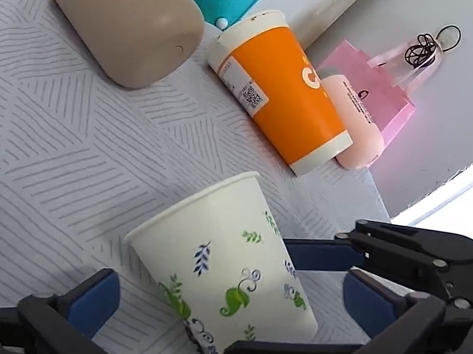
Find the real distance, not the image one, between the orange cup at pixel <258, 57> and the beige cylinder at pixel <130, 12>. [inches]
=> 5 inches
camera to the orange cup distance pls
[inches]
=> 12 inches
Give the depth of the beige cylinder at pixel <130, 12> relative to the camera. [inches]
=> 8 inches
